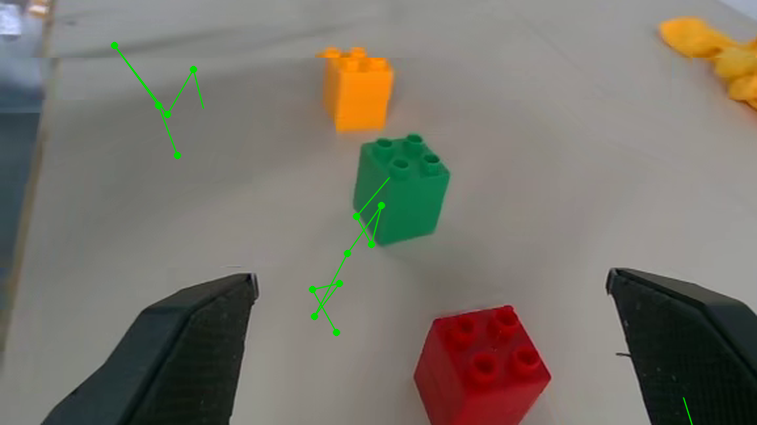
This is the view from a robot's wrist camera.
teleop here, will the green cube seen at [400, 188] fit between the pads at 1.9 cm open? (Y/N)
N
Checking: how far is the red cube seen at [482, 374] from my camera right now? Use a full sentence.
The red cube seen at [482, 374] appears at a camera distance of 16.3 cm.
